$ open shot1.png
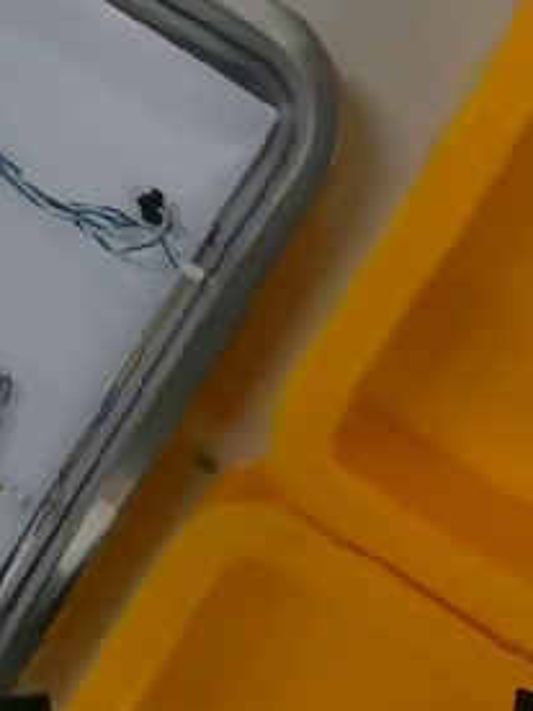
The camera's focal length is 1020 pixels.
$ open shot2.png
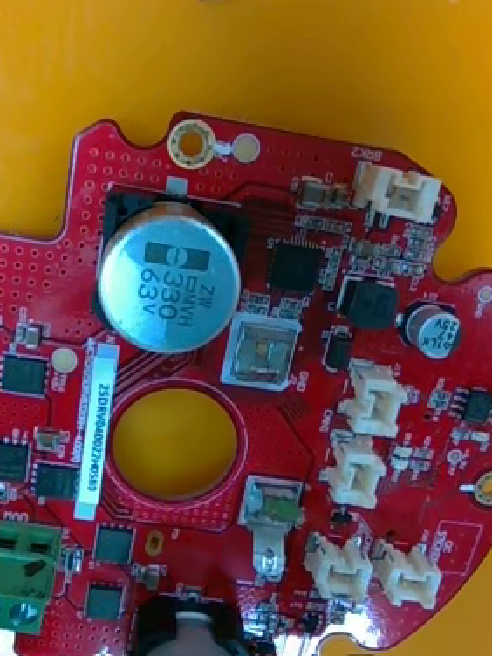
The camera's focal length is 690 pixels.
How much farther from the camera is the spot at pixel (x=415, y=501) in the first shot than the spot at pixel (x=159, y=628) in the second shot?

17.8 cm

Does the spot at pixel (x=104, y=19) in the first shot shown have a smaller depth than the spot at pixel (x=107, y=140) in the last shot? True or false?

false

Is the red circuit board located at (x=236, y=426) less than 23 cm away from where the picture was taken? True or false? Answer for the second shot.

true

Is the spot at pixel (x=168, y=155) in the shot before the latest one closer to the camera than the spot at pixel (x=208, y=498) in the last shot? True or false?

false

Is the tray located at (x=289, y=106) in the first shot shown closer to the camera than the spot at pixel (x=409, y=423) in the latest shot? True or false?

false

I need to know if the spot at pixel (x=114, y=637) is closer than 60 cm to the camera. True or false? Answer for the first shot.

true

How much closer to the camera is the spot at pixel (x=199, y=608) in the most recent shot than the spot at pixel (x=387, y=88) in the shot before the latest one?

20.6 cm

